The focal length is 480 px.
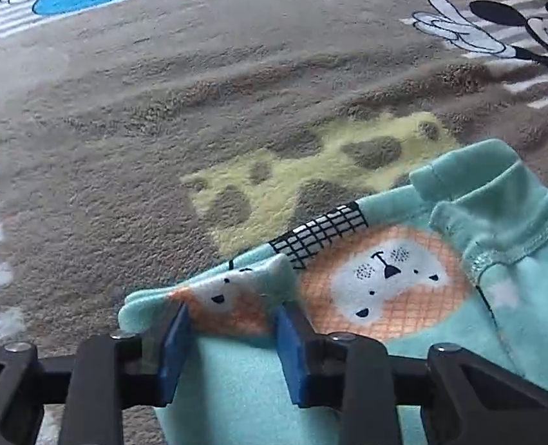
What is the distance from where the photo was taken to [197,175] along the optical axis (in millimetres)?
204

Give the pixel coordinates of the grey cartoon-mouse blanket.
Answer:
(132, 102)

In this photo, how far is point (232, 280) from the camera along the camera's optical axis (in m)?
0.14

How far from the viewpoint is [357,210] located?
180 millimetres

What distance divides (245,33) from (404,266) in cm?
20.9

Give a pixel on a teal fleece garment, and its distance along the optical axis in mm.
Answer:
[532,308], 141 mm

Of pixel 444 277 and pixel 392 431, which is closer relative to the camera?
pixel 392 431

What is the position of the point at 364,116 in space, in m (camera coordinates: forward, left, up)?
(0.241, -0.048, 0.054)

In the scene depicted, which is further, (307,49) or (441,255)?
(307,49)

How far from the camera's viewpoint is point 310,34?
30.9 centimetres

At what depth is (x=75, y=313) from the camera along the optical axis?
0.495ft

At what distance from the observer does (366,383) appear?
82mm

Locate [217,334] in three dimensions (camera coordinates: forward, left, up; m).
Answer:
(0.137, 0.016, -0.033)

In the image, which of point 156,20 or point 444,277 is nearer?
point 444,277

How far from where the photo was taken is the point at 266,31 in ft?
1.02

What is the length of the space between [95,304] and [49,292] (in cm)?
1.9

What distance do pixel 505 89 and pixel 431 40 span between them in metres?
0.07

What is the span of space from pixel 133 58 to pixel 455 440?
0.28 metres

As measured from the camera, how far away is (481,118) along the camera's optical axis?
9.85 inches
